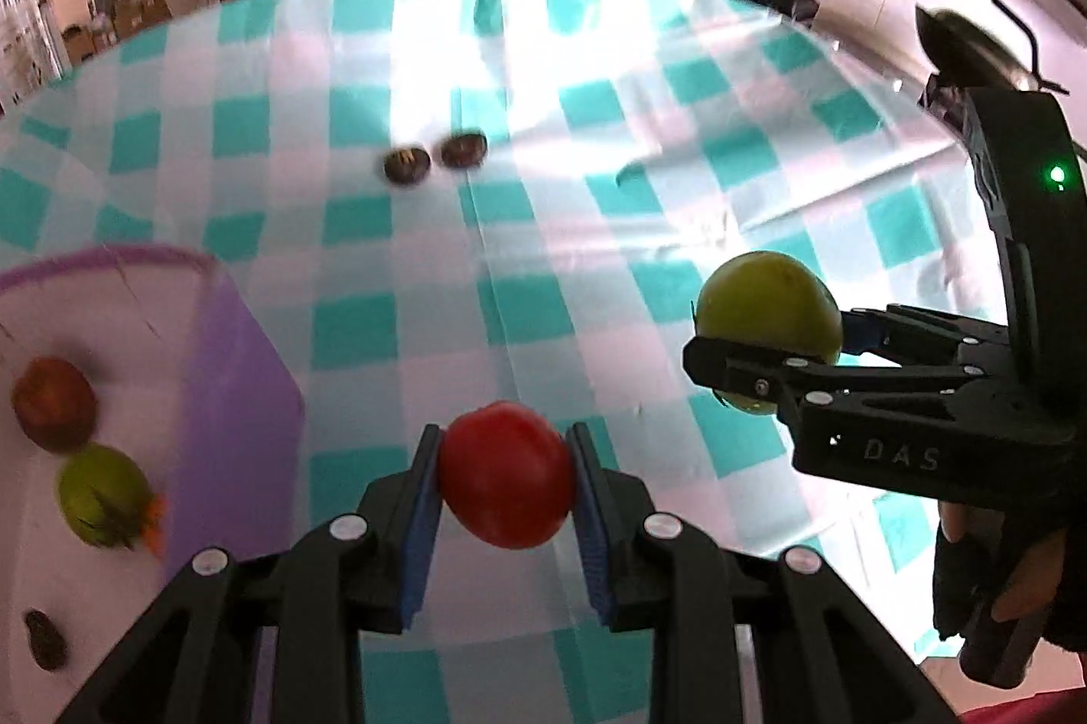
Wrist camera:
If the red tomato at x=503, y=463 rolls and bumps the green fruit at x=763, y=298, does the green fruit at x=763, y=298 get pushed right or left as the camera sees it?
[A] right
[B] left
[A]

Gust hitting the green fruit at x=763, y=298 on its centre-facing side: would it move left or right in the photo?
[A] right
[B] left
[A]

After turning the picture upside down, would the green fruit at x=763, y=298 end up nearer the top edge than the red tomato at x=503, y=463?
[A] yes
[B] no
[B]

